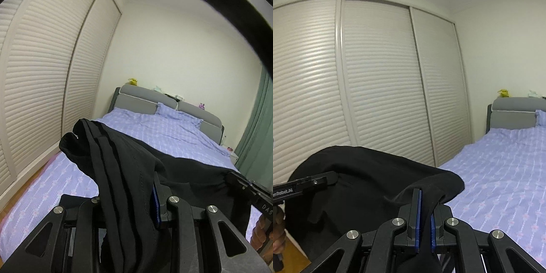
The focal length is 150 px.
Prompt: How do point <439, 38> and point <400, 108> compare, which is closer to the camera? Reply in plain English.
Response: Of point <400, 108> and point <439, 38>, the one nearer the lens is point <400, 108>.

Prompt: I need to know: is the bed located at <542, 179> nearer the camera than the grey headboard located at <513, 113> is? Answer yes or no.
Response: yes

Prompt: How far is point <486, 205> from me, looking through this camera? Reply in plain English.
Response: The depth at point <486, 205> is 48.3 cm.

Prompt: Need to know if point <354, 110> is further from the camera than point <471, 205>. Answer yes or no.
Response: yes

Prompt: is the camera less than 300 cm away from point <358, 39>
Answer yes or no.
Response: yes

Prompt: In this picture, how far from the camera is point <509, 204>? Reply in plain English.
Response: Point <509, 204> is at a depth of 44.6 cm.

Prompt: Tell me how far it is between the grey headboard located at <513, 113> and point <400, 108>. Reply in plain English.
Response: The direct distance between the grey headboard located at <513, 113> and point <400, 108> works out to 123.4 cm.

